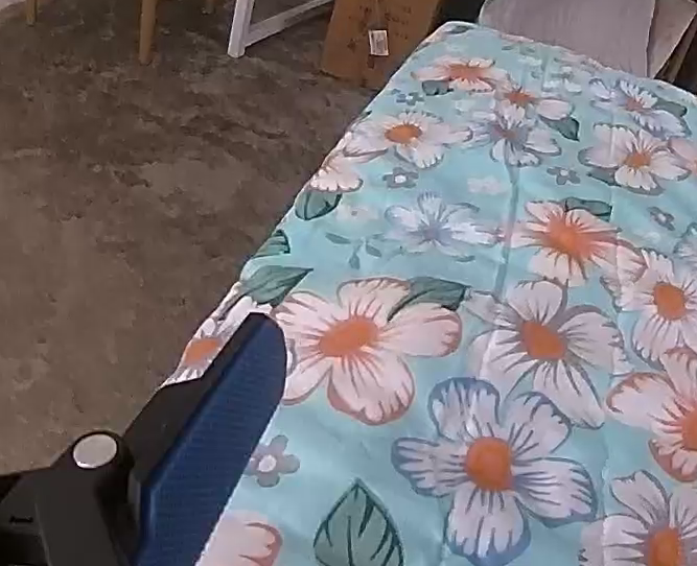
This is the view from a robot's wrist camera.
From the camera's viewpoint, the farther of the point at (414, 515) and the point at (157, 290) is the point at (157, 290).
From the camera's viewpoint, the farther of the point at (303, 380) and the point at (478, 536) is the point at (303, 380).
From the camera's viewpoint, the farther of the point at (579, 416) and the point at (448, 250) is the point at (448, 250).
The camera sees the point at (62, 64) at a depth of 47.8 inches.
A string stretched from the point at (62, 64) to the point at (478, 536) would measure 52.2 inches.
